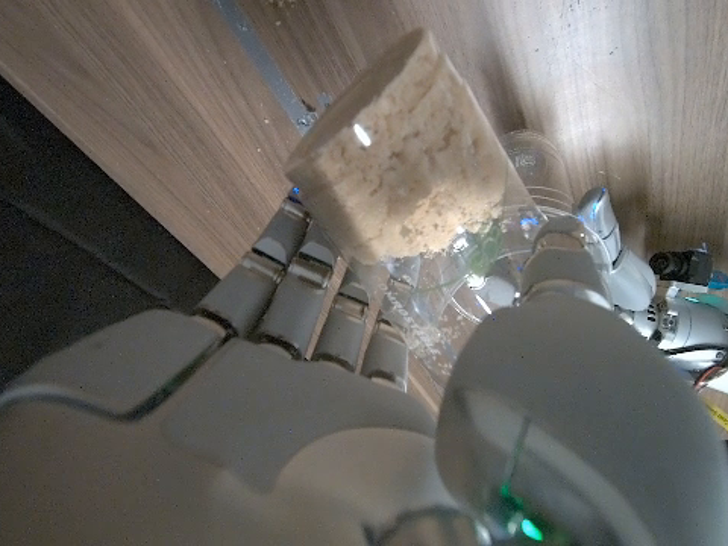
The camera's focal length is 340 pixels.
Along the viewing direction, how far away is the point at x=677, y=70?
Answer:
Around 10.4 in.
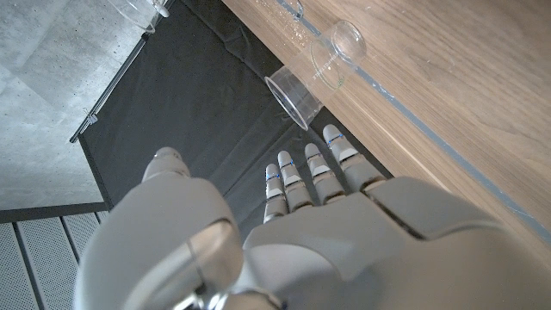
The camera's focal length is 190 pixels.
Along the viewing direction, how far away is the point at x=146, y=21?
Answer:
Around 34.2 in.
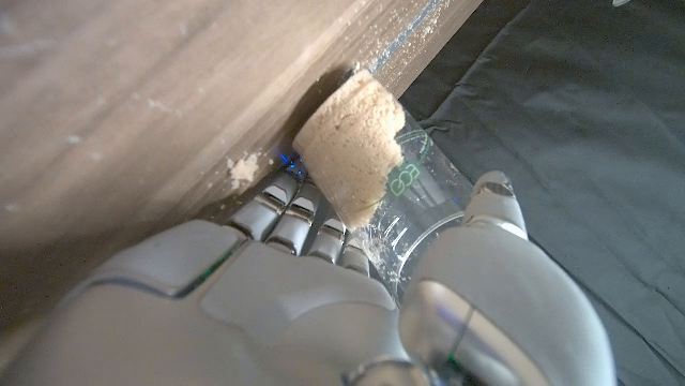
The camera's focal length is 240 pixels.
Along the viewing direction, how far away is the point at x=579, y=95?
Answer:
Around 21.0 in.
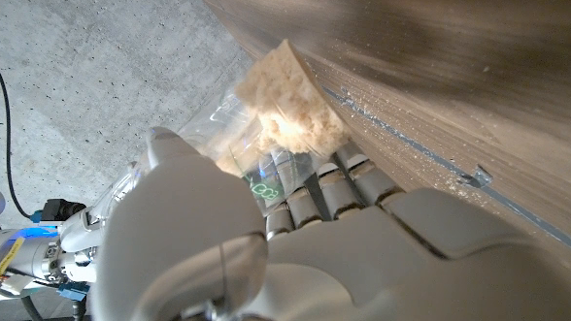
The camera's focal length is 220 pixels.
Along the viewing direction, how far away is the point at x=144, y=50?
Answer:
Around 26.4 in.
